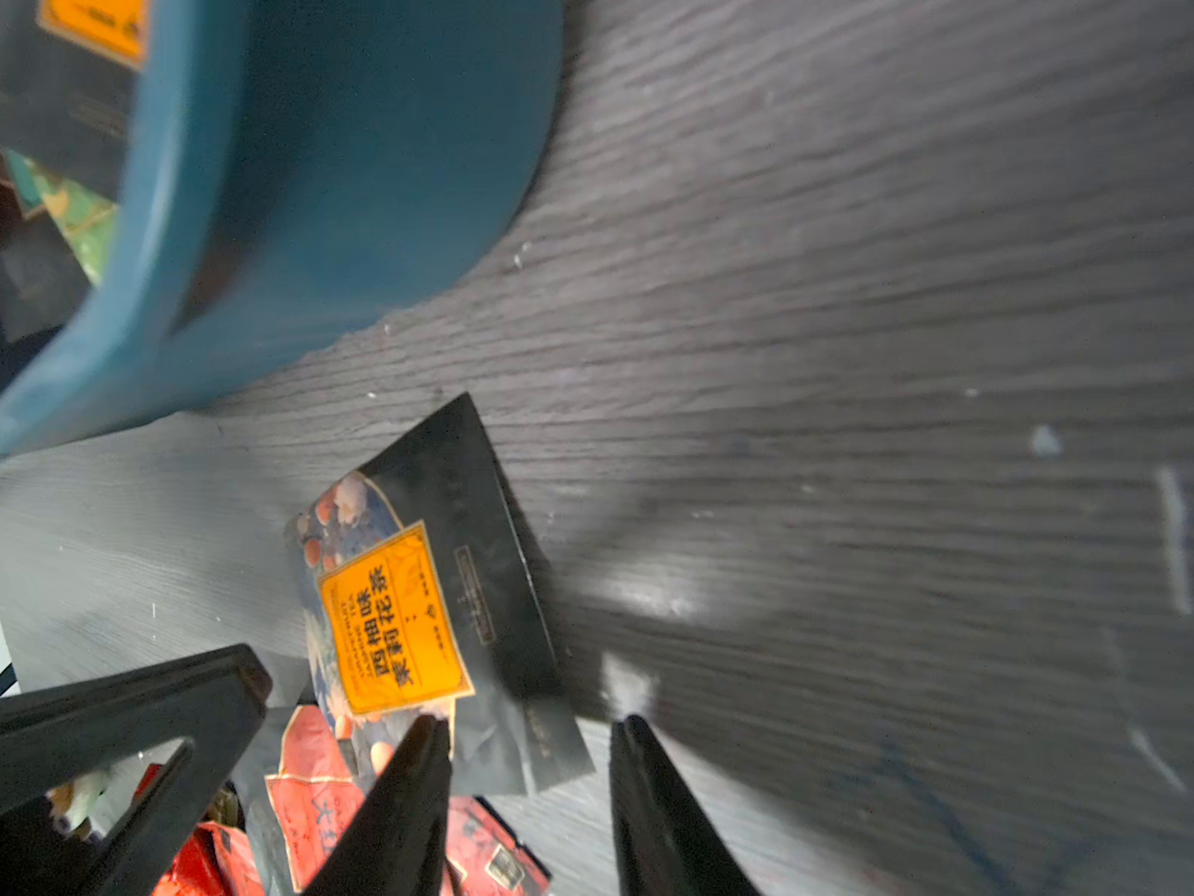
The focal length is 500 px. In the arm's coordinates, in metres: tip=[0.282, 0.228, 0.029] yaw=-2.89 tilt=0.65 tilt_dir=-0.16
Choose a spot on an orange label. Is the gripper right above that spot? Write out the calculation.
Orange label: at (397, 648)
Going straight down, the gripper lands at: (593, 686)
Error right in the picture ≈ -0.049 m
Error up in the picture ≈ -0.003 m
Picture right, in the arm's axes = (cos(yaw), sin(yaw)) = (cos(-2.89), sin(-2.89)) = (-0.969, -0.249)
Picture up, in the arm's axes = (-sin(yaw), cos(yaw)) = (0.249, -0.969)
Move = error right × picture right + error up × picture up = -0.049 × (-0.969, -0.249) + (-0.003) × (0.249, -0.969) = (0.047, 0.015) m
Target = tip + move = (0.282, 0.228) + (0.047, 0.015) = (0.329, 0.243) m
Length of the move = √(0.047² + 0.015²) = 0.049 m
Lined up (within 0.02 m)? 0.049 ≥ 0.02, so no
